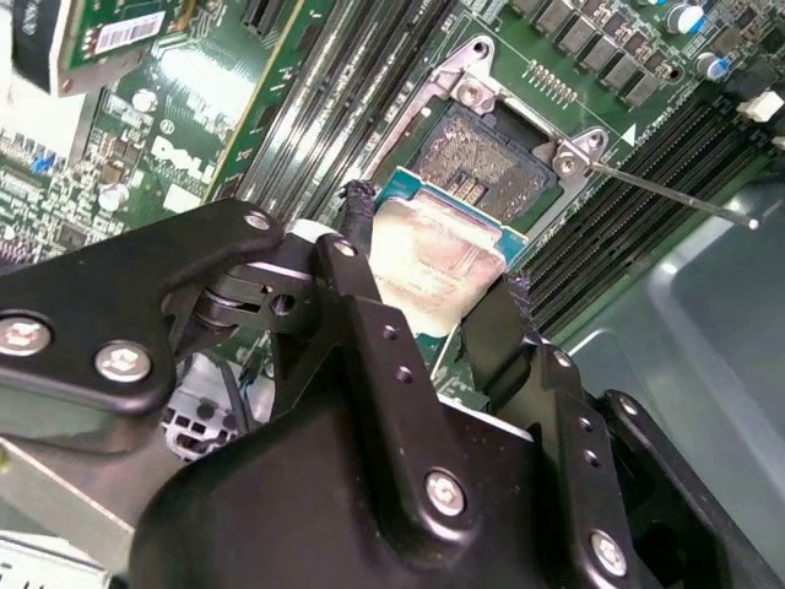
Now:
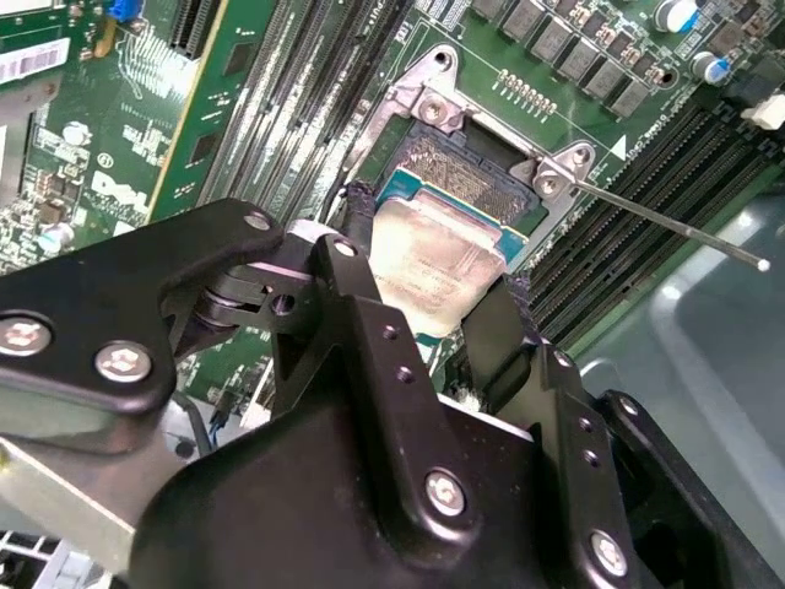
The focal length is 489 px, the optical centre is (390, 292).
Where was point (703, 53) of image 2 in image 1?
[706, 53]
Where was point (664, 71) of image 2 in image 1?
[672, 68]
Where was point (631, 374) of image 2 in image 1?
[630, 341]
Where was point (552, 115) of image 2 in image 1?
[572, 103]
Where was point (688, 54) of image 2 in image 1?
[693, 54]
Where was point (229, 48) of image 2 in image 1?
[303, 28]
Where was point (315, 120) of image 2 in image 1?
[364, 98]
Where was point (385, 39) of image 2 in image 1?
[433, 28]
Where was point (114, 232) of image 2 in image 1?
[165, 195]
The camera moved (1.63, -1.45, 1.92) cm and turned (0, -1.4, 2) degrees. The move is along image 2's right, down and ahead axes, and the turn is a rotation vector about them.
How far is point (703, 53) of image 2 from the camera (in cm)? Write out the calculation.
In image 1: (706, 53)
Lens distortion: small
With the camera's turn undone = (706, 53) rotated by (0, 1.4, -2) degrees = (714, 38)
Parallax in y = 38 − 53 = -15 px
Pixels from centre = 38 − 292 = -254 px
Depth = (focal length × move down − pixels from centre × move ahead) / parallax = (489 × (-1.45) − (-254) × 1.92) / (-15) = (-709.05 − (-487.68)) / (-15) = -221.37 / (-15) = 14.8 cm
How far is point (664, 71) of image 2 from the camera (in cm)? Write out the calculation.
In image 1: (672, 68)
Lens distortion: small
With the camera's turn undone = (672, 68) rotated by (0, 1.4, -2) degrees = (680, 55)
Parallax in x = 680 − 664 = 16 px
Pixels from centre = 680 − 390 = 290 px
Depth = (focal length × move right − pixels from centre × move ahead) / parallax = (489 × 1.63 − 290 × 1.92) / 16 = (797.07 − 556.8) / 16 = 240.27 / 16 = 15.0 cm
